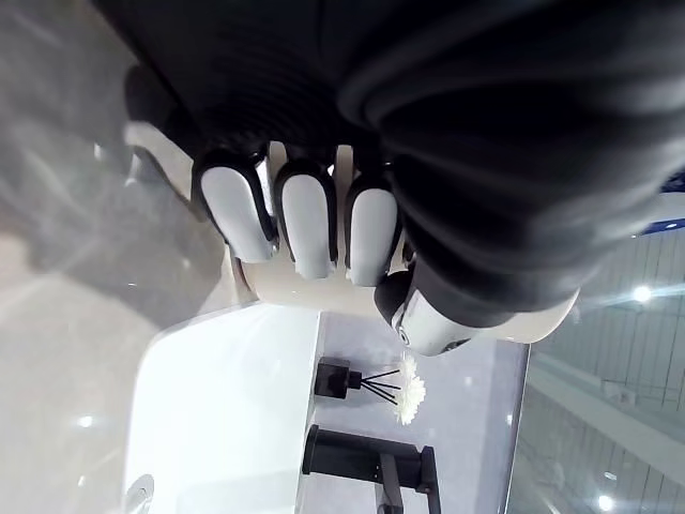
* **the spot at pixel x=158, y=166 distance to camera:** 4 in
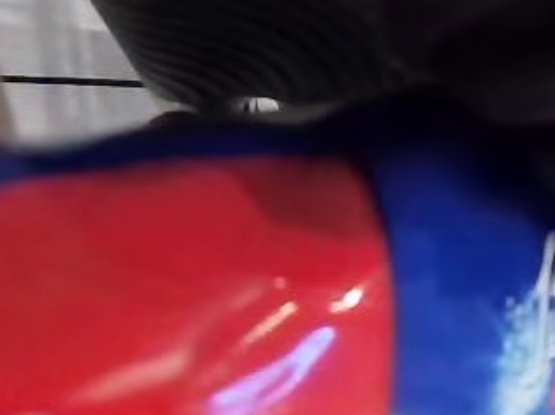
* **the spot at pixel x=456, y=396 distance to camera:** 2 in
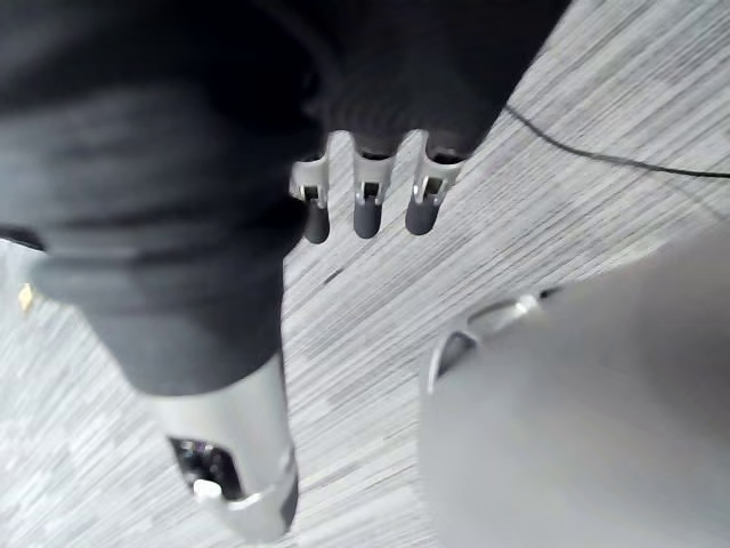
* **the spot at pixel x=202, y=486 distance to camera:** 3 in
